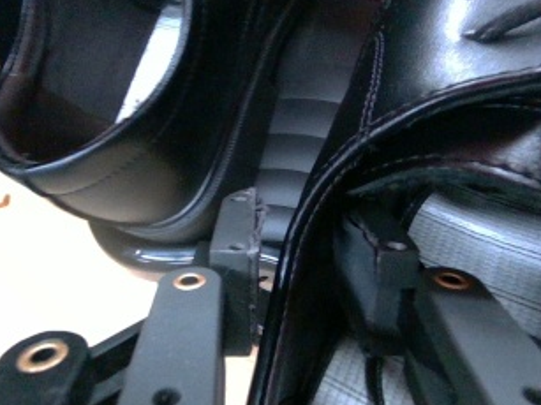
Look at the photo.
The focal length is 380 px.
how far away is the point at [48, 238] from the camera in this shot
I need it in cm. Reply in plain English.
The point at [48, 238] is at a depth of 34 cm.
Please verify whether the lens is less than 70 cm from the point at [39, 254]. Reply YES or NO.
YES.
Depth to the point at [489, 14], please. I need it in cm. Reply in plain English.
From the lens, the point at [489, 14] is about 7 cm away.
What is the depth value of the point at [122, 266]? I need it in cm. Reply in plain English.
The point at [122, 266] has a depth from the camera of 20 cm.
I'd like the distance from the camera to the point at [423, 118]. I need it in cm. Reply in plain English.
The point at [423, 118] is at a depth of 7 cm.
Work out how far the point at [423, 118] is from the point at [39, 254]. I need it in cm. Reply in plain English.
Straight-line distance, the point at [423, 118] to the point at [39, 254]: 36 cm.
